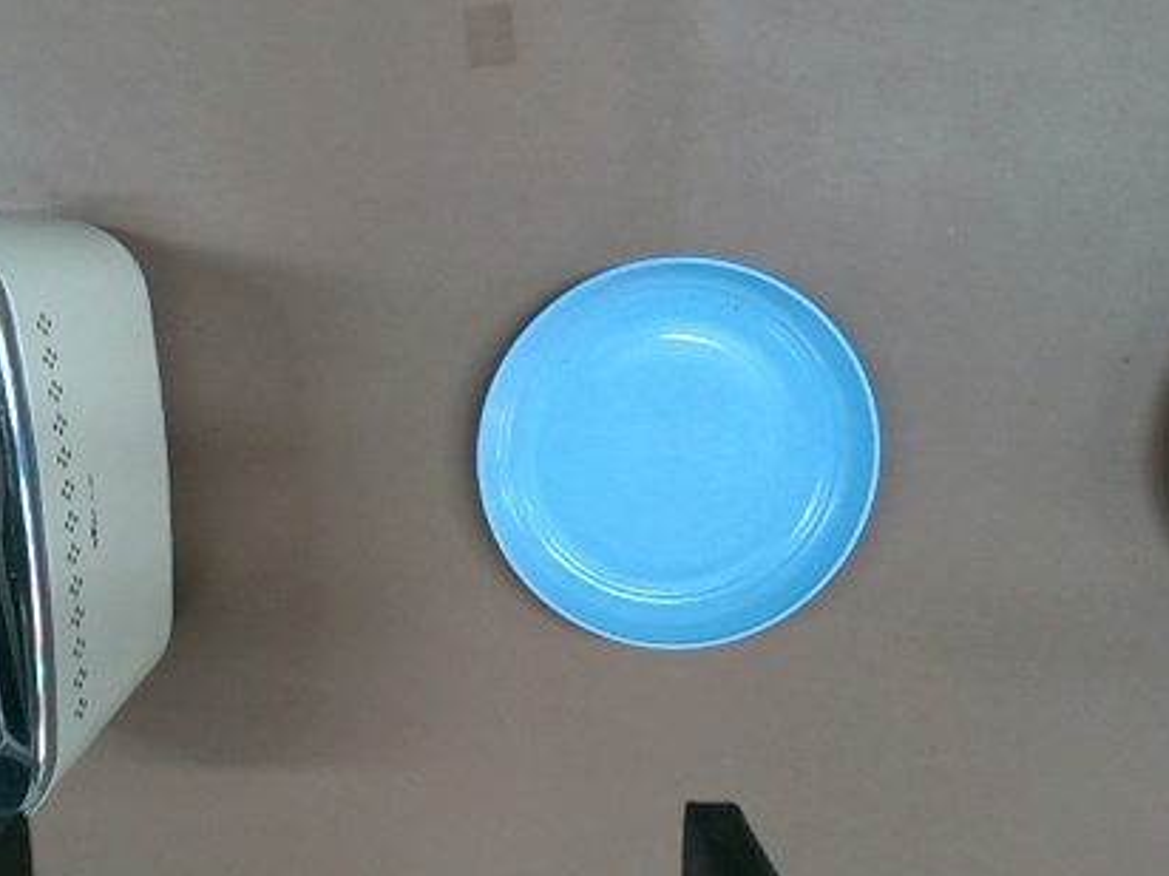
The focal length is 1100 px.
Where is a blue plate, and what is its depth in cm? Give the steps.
Location: (682, 420)
Edges: (478, 453), (878, 453)
Size in pixels = 878 − 478 = 400 px
True size ≈ 19.8 cm
Distance = focal length × true size / size in pixels = 1100 × 19.8 / 400 = 54.5 cm
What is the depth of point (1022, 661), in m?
0.57
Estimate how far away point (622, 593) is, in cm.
56.9
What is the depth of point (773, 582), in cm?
56.0
